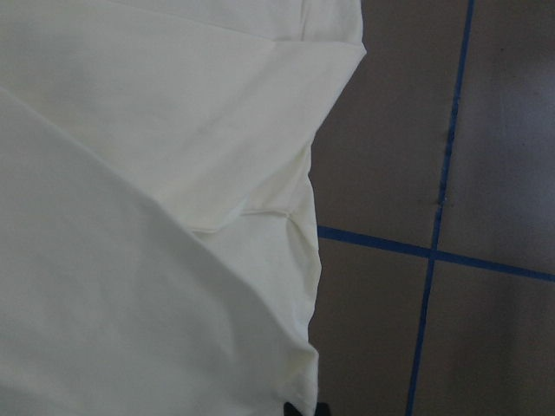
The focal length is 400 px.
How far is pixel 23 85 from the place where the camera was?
227 mm

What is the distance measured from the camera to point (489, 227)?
0.486 m

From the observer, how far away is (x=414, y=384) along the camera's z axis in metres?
0.413

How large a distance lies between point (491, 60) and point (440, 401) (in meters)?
0.400

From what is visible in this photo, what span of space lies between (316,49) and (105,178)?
20.2 centimetres

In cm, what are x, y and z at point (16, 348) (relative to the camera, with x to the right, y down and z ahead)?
(-14.2, 7.5, 21.8)

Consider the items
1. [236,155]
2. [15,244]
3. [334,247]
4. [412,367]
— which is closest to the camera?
[15,244]

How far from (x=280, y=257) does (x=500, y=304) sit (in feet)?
1.127

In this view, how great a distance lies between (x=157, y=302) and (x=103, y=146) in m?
0.101

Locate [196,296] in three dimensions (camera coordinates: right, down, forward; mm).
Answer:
(-49, 52, 241)

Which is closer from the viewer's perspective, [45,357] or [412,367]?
[45,357]

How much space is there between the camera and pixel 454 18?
0.444m

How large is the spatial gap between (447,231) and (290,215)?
217mm

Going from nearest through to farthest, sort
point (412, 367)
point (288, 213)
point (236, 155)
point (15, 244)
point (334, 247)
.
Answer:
1. point (15, 244)
2. point (236, 155)
3. point (288, 213)
4. point (334, 247)
5. point (412, 367)

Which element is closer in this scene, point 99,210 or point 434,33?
point 99,210

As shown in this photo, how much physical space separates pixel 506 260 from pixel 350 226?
0.270 meters

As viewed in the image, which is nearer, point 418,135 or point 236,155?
point 236,155

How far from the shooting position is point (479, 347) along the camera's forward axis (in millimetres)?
477

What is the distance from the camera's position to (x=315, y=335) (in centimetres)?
34.3

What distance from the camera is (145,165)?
10.23 inches

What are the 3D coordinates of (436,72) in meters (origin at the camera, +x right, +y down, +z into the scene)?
(0.168, -0.147, 0.428)

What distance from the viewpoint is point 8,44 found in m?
0.223

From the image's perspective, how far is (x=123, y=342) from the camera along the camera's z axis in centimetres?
24.2
